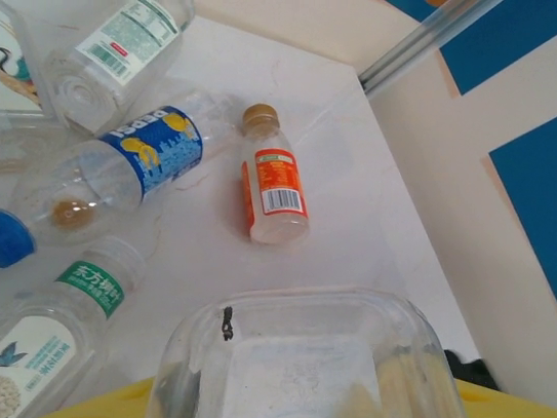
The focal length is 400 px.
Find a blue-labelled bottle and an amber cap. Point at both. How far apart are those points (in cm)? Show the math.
Blue-labelled bottle: at (69, 200), depth ≈ 25.5 cm
Amber cap: at (261, 113), depth ≈ 43.6 cm
Gap across the image ≈ 15.5 cm
Depth gap = 43.6 - 25.5 = 18.1 cm
Straight-line distance = sqrt(gap across the image^2 + depth gap^2) = sqrt(15.5^2 + 18.1^2) = 23.8 cm
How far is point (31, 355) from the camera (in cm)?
20.0
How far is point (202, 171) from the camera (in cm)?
40.0
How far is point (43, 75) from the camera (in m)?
0.260
